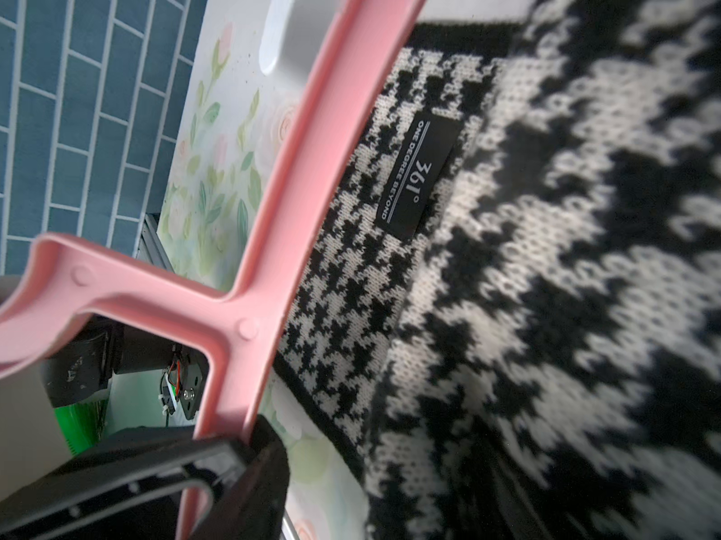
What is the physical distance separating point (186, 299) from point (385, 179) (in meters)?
0.122

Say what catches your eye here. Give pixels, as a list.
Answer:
- pink hanger (293, 211)

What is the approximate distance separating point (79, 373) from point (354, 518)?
1.056 feet

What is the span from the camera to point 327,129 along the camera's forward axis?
7.3 cm

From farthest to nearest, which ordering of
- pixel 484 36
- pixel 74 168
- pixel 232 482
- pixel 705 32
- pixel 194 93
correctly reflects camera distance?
pixel 74 168 > pixel 194 93 > pixel 484 36 > pixel 232 482 > pixel 705 32

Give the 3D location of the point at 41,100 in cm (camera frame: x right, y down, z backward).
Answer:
(-44.9, -22.3, -45.1)

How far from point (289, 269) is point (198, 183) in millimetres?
395

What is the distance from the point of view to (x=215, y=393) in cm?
8.7

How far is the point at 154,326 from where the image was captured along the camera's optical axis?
8.1 centimetres

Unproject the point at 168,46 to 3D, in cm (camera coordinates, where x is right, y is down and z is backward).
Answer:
(-30.1, -32.8, -49.6)

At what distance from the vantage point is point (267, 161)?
0.952 feet

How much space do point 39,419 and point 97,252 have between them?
3.74 inches

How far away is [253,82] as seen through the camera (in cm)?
32.6

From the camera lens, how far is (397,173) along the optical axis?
167mm

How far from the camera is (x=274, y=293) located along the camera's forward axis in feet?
0.265

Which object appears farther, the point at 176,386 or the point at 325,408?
the point at 176,386

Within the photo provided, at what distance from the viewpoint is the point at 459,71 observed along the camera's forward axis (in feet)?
0.495

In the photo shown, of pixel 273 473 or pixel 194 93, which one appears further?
pixel 194 93
